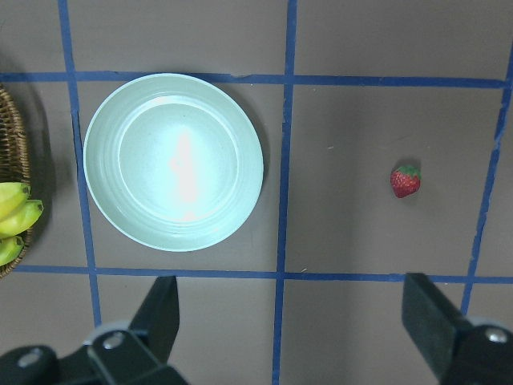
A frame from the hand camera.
**Question:** Mirror this picture across its vertical midline: is the plate at <173, 164> now right or left of centre?
**Answer:** right

**Question:** If a report wrongly lists one of the small red strawberry at <405, 180> or the plate at <173, 164> as the larger, which one does it list?
**Answer:** the small red strawberry

**Question:** In the sentence 'the small red strawberry at <405, 180> is ___ than the plate at <173, 164>', which word makes the sentence false, bigger or smaller?
**Answer:** bigger

